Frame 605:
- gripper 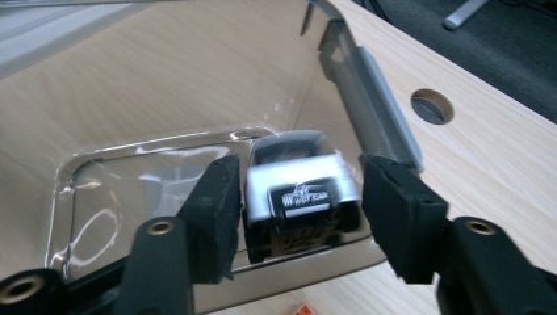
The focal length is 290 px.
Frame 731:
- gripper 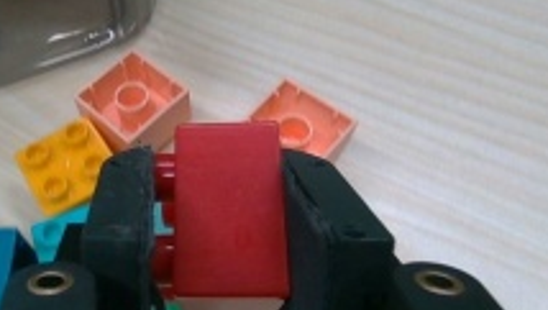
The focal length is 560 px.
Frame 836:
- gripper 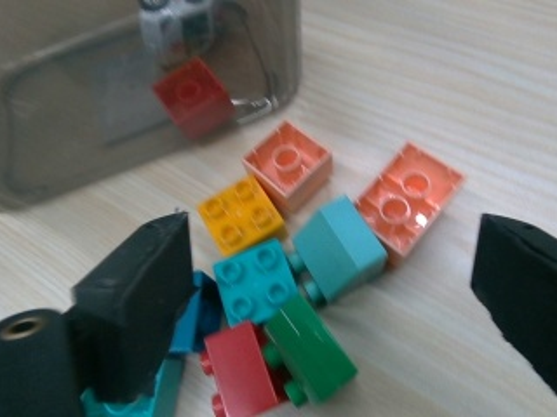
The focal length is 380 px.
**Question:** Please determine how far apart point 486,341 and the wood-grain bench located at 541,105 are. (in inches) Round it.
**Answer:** 5

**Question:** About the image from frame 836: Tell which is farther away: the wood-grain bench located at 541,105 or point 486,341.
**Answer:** wood-grain bench located at 541,105

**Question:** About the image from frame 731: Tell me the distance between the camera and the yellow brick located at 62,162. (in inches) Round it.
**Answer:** 8

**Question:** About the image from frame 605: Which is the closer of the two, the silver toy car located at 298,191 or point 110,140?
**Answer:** silver toy car located at 298,191

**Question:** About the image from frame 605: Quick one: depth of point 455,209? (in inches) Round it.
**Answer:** 10

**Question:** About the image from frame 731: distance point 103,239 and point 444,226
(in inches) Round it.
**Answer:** 6

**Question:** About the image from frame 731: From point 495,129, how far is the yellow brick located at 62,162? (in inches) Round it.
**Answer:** 7

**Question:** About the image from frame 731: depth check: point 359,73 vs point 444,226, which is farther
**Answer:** point 359,73

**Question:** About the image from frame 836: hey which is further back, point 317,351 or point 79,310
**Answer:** point 317,351

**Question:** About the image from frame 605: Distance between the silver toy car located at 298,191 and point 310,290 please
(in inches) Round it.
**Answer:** 6

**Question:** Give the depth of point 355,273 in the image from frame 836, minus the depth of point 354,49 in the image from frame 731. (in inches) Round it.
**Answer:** -4

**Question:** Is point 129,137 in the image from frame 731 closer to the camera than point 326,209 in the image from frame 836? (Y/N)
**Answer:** N

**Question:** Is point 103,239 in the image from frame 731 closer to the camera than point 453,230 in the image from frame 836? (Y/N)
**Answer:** Y

